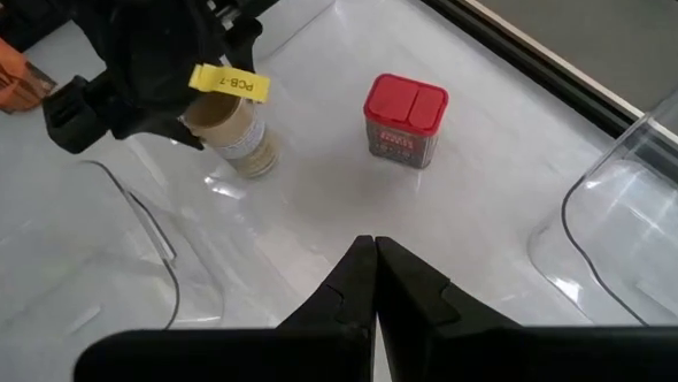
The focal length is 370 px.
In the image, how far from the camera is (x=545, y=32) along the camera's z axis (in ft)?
4.758

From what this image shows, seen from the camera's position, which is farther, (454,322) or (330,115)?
(330,115)

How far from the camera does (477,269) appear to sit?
1.126 feet

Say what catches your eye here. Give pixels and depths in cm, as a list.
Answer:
- jar [240, 140]: 33.2 cm
- red boxy container [406, 120]: 31.2 cm

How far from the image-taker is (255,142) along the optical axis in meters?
0.352

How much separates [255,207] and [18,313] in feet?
0.877

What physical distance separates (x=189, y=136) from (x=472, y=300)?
0.294 meters

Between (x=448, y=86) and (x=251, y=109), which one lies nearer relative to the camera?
(x=251, y=109)

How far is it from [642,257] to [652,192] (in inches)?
2.51

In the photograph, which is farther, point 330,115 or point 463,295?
point 330,115

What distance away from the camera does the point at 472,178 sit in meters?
0.372

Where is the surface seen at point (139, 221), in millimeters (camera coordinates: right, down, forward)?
(-216, 33, 403)

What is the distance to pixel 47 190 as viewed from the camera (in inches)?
17.00

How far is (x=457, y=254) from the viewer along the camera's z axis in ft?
1.148

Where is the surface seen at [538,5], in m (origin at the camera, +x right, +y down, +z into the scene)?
(0.816, -0.760, 1.498)

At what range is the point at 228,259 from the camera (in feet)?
1.239

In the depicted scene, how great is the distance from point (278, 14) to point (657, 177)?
0.453 metres

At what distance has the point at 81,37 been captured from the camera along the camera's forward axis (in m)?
0.507
